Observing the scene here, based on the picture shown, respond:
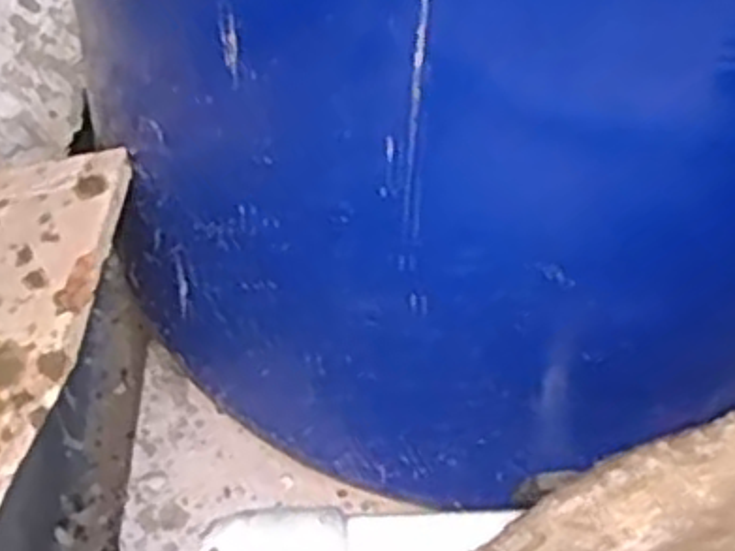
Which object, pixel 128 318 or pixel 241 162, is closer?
pixel 241 162

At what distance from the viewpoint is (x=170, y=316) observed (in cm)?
81.3

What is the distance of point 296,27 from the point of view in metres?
0.523

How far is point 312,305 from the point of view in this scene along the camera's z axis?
676mm

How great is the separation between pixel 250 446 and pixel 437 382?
0.244 meters

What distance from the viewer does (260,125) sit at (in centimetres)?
58.1

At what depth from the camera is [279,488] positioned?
0.851 meters

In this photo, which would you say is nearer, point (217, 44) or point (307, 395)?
point (217, 44)

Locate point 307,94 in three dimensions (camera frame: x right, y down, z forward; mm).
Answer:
(-31, -90, 548)

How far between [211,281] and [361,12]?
10.84 inches

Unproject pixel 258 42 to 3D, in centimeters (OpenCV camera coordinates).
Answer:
(-5.4, -11.4, 53.9)

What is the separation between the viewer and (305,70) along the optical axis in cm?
53.7

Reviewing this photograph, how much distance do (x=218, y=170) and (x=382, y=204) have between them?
11.2 cm

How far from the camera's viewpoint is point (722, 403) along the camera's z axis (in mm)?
722

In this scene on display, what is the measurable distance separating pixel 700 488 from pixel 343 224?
0.282 m

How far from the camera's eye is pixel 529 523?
14.97 inches

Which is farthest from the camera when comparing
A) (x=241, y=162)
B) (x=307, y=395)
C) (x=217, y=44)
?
(x=307, y=395)

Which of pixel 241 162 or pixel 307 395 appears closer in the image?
pixel 241 162

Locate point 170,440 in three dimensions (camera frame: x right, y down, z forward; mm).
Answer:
(-158, 132, 868)

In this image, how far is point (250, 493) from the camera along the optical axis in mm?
847

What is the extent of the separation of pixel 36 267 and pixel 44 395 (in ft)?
0.310

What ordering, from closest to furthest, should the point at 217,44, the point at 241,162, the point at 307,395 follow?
1. the point at 217,44
2. the point at 241,162
3. the point at 307,395

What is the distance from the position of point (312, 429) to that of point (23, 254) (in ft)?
0.789
